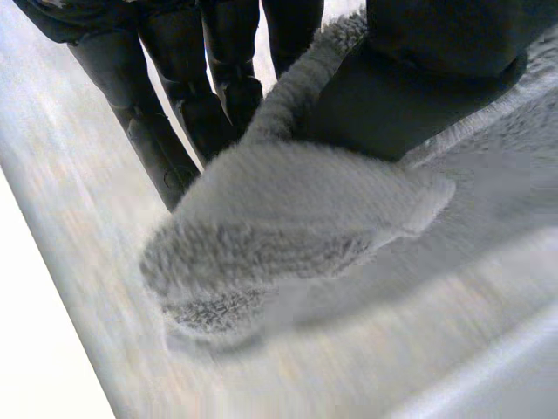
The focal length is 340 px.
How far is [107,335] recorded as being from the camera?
0.540 m

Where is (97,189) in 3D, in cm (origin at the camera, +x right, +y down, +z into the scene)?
(-31.0, -3.8, 57.8)

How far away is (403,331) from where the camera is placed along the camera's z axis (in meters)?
0.554

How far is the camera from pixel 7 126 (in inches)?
23.21

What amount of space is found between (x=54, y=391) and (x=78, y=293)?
14.0cm

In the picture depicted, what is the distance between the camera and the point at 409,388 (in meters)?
0.539

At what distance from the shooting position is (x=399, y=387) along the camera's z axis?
53.9cm

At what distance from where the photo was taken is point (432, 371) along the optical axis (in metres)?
0.544

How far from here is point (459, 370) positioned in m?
0.541

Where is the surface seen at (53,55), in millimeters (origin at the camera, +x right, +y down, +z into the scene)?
(-408, -283, 611)

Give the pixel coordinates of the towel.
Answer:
[288,227]

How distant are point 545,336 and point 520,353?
4.7 centimetres

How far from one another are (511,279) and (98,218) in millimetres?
703

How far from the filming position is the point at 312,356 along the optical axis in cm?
54.4

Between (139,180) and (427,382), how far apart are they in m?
0.577
